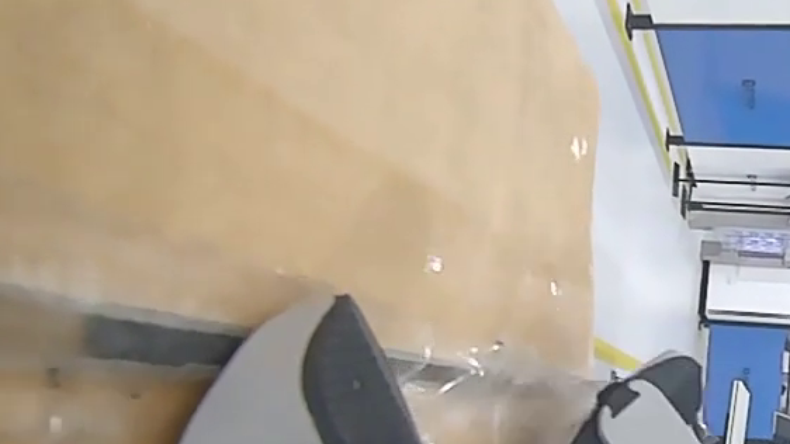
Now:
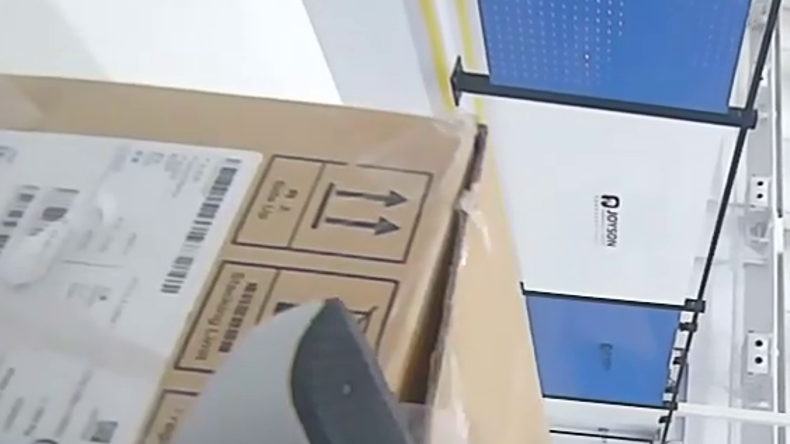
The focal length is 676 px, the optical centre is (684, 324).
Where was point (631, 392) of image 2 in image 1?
[779, 134]
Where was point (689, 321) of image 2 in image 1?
out of view
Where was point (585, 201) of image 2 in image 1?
out of view
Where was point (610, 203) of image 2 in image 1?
out of view
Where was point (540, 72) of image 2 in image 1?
out of view
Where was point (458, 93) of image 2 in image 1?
out of view
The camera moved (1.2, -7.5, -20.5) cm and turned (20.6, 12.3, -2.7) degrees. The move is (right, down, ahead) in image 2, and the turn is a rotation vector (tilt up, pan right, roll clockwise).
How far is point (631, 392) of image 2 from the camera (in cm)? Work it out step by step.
Same point in image 1: (779, 134)
Lens distortion: small
Without the rotation = (779, 134) rotated by (-20.6, -12.3, 2.7) degrees = (634, 384)
Shift in y = 384 - 392 = -8 px, too small to triangulate
Depth ≈ 505.2 cm
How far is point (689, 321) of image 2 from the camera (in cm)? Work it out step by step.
Same point in image 1: out of view, so can't triangulate
Depth ≈ 414.4 cm
